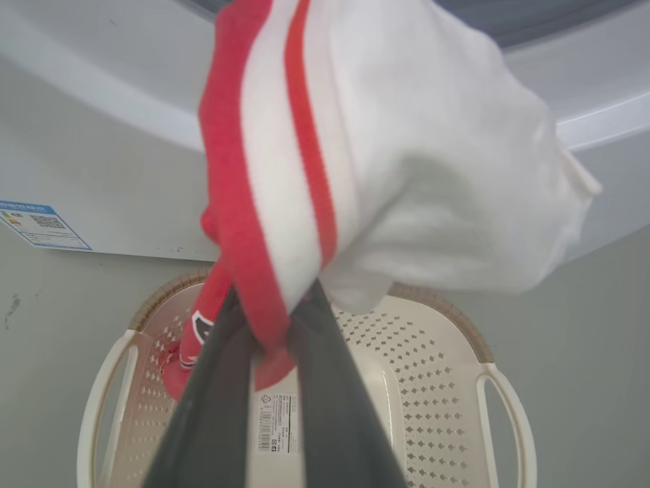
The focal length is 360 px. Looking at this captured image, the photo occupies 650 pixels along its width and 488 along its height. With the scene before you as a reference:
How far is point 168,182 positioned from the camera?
272 millimetres

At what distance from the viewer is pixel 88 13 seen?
16.9 centimetres

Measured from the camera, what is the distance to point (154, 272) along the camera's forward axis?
42.2 centimetres

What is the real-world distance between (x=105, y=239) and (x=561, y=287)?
1.972ft

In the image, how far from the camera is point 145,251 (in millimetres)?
389

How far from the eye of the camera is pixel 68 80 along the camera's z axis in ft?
0.616

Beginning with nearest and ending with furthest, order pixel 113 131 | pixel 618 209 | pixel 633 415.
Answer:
pixel 113 131
pixel 618 209
pixel 633 415

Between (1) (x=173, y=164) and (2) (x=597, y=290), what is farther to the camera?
(2) (x=597, y=290)

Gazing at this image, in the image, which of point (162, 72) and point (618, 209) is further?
point (618, 209)

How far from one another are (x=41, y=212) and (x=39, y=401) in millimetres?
200

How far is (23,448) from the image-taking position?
12.88 inches

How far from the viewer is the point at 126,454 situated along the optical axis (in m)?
0.260

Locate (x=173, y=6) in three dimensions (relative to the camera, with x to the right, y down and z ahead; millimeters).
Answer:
(-76, -121, 170)

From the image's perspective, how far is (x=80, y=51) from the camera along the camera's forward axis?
18.5cm

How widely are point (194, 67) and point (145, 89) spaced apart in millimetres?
37

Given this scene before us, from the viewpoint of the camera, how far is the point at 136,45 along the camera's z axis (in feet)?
0.611

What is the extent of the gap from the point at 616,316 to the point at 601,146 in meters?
0.422

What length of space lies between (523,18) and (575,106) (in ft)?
0.268

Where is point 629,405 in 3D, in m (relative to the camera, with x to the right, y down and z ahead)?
(0.388, 0.206, 0.490)

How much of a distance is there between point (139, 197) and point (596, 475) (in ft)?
1.922

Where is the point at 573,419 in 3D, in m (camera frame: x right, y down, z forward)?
(0.302, 0.214, 0.468)

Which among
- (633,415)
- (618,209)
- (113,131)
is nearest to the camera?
(113,131)
